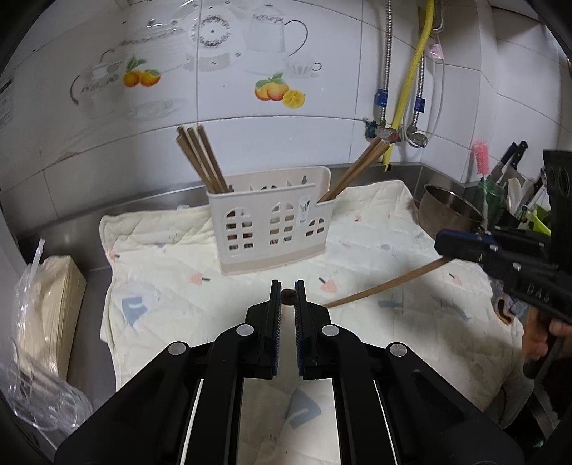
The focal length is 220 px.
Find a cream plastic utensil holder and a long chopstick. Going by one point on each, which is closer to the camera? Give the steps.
Cream plastic utensil holder: pixel (271, 221), depth ≈ 30.8 cm
Long chopstick: pixel (201, 131), depth ≈ 18.8 cm
Compare the depths: 18.8 < 30.8
Closer: long chopstick
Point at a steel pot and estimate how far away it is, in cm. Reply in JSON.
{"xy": [442, 209], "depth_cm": 39.9}
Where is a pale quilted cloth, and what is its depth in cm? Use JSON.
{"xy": [167, 293], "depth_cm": 29.0}
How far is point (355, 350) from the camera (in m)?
0.07
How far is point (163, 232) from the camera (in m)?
0.33
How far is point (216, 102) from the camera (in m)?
0.30
